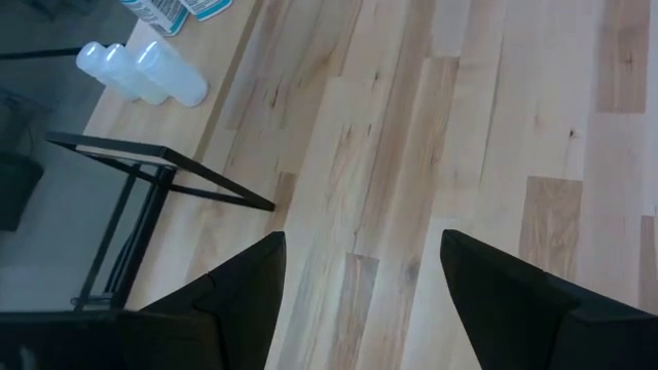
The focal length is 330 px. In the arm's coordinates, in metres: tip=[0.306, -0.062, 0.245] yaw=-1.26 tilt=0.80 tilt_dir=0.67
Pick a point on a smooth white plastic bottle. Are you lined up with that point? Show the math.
Smooth white plastic bottle: pixel (89, 58)
Going straight down, the gripper lands at: (432, 298)
Offset right in the image ~ -0.288 m
Offset up in the image ~ 0.225 m
Image right, in the arm's axes = (cos(yaw), sin(yaw)) = (cos(-1.26), sin(-1.26)) = (0.306, -0.952)
Image up, in the arm's axes = (-sin(yaw), cos(yaw)) = (0.952, 0.306)
Move = offset right * image right + offset up * image up = -0.288 * (0.306, -0.952) + 0.225 * (0.952, 0.306) = (0.126, 0.343) m
Target = tip + move = (0.306, -0.062) + (0.126, 0.343) = (0.432, 0.281) m
Distance to move = sqrt(0.126**2 + 0.343**2) = 0.365 m
Lined up (within 0.02 m)? 0.365 >= 0.02, so no
